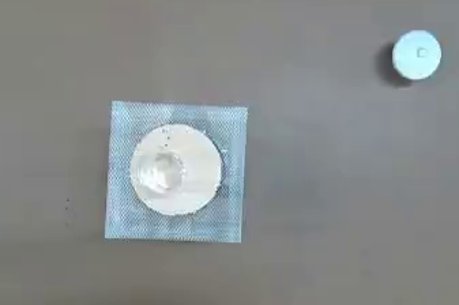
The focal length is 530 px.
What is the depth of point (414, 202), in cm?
59.8
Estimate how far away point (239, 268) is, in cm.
61.0
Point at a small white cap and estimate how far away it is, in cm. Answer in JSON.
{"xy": [416, 49], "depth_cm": 56.2}
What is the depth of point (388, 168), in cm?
59.7
